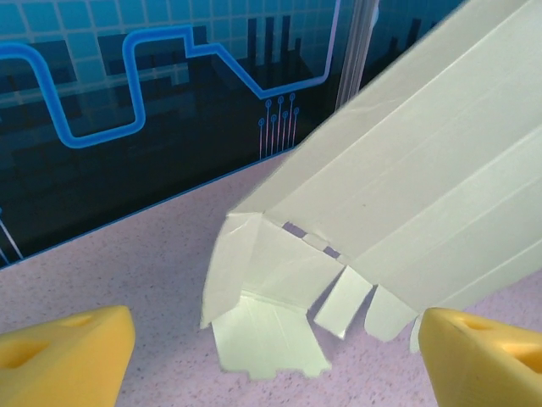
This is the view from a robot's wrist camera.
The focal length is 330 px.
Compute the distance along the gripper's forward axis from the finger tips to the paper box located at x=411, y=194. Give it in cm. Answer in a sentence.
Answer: I'd say 11 cm.
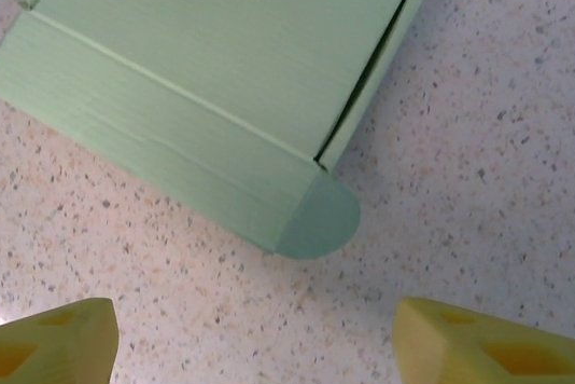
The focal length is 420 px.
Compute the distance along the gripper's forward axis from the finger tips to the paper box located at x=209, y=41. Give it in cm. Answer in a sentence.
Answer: I'd say 12 cm.
